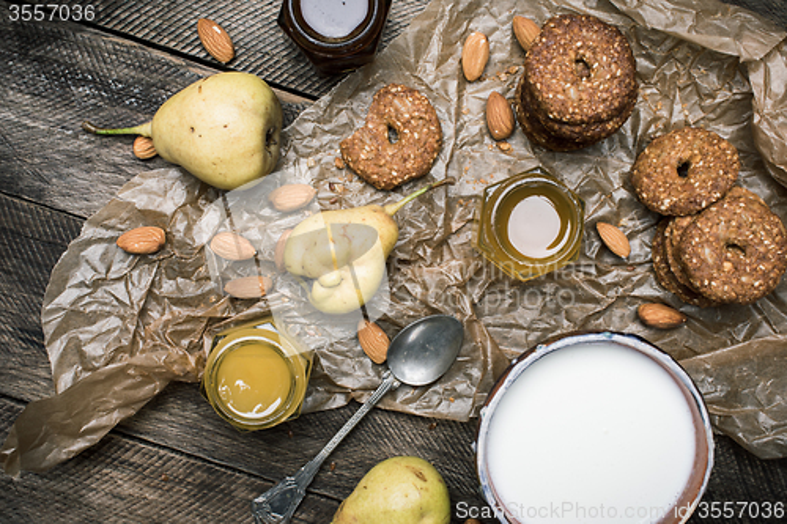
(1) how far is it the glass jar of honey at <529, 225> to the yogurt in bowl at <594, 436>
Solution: That's roughly 108 millimeters.
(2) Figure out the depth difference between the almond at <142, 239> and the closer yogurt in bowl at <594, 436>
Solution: The almond at <142, 239> sits 47 millimeters further back.
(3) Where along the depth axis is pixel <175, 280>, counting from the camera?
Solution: It's about 318 millimeters away.
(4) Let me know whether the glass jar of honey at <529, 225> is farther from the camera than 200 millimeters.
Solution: yes
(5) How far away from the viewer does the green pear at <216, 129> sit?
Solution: That's 289 millimeters.
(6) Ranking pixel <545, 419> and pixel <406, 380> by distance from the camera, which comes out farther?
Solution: Pixel <406, 380> is farther.
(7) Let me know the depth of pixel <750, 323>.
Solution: It's about 313 millimeters away.
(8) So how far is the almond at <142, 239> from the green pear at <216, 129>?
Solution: Around 69 millimeters.
